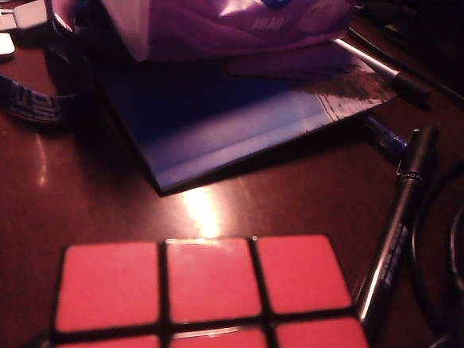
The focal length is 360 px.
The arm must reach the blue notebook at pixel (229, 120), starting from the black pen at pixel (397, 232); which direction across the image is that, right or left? left
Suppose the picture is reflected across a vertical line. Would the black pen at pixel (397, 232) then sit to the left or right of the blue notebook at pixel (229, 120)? left
